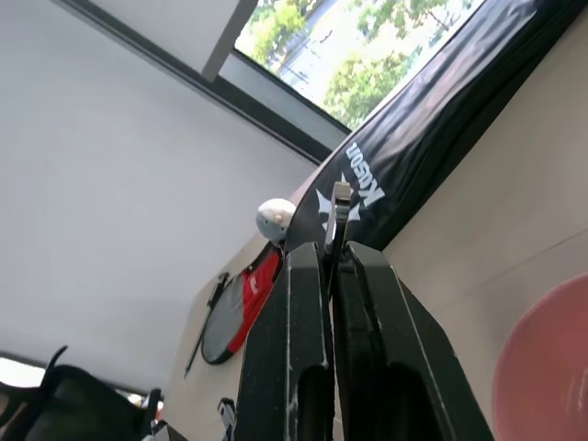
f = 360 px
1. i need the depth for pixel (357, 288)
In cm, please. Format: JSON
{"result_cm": 7.4}
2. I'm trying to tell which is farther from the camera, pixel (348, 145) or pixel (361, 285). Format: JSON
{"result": "pixel (348, 145)"}
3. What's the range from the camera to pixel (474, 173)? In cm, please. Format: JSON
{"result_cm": 31.7}
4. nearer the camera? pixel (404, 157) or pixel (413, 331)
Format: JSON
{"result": "pixel (413, 331)"}
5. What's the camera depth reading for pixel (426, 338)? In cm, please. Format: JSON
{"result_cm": 6.1}
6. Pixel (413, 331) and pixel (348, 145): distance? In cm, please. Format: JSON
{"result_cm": 43.7}
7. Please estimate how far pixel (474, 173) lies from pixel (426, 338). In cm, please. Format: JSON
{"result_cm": 29.7}
